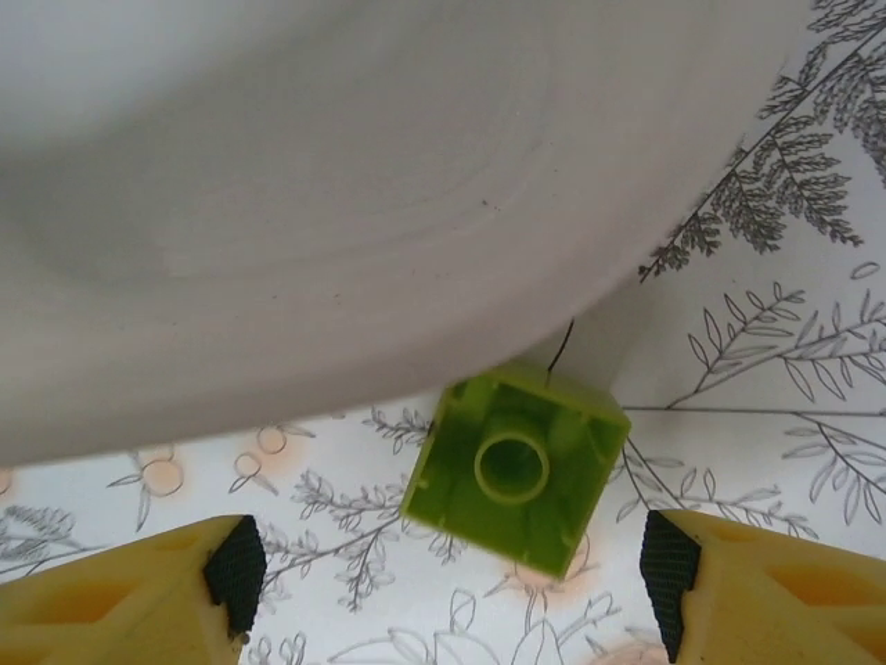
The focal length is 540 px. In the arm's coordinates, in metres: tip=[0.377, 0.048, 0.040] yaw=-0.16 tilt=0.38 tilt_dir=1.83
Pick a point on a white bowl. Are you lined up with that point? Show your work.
White bowl: pixel (348, 182)
Going straight down, the gripper lands at: (456, 530)
Offset right in the picture: about -0.024 m
Offset up in the picture: about 0.065 m
Picture right, in the arm's axes = (cos(yaw), sin(yaw)) = (cos(-0.16), sin(-0.16)) = (0.987, -0.159)
Picture up, in the arm's axes = (-sin(yaw), cos(yaw)) = (0.159, 0.987)
Move = offset right * picture right + offset up * picture up = -0.024 * (0.987, -0.159) + 0.065 * (0.159, 0.987) = (-0.013, 0.068) m
New position = tip + move = (0.377, 0.048) + (-0.013, 0.068) = (0.364, 0.116) m
Distance to move = sqrt((-0.013)^2 + 0.068^2) = 0.069 m
Lined up (within 0.02 m)? 0.069 >= 0.02, so no
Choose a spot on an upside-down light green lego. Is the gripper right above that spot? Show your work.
Upside-down light green lego: pixel (512, 467)
Going straight down, the gripper lands at: (456, 530)
Offset right in the picture: about 0.010 m
Offset up in the picture: about 0.010 m
Picture right, in the arm's axes = (cos(yaw), sin(yaw)) = (cos(-0.16), sin(-0.16)) = (0.987, -0.159)
Picture up, in the arm's axes = (-sin(yaw), cos(yaw)) = (0.159, 0.987)
Move = offset right * picture right + offset up * picture up = 0.010 * (0.987, -0.159) + 0.010 * (0.159, 0.987) = (0.011, 0.008) m
New position = tip + move = (0.377, 0.048) + (0.011, 0.008) = (0.388, 0.056) m
Distance to move = sqrt(0.011^2 + 0.008^2) = 0.014 m
Lined up (within 0.02 m)? 0.014 < 0.02, so yes
